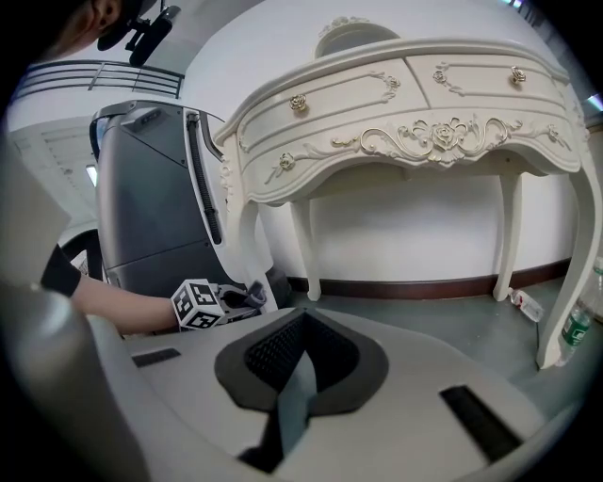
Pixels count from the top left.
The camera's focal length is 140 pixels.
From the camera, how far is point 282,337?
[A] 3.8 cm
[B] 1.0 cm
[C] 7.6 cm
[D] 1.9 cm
[C] 7.6 cm
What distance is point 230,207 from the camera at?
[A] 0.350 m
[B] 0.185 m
[A] 0.350 m
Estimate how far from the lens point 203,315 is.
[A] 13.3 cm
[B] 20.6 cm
[B] 20.6 cm
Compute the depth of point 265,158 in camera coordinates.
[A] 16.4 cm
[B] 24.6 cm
[B] 24.6 cm
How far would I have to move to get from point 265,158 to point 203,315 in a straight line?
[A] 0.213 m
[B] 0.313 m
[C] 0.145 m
[B] 0.313 m
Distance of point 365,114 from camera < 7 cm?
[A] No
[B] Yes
[A] No
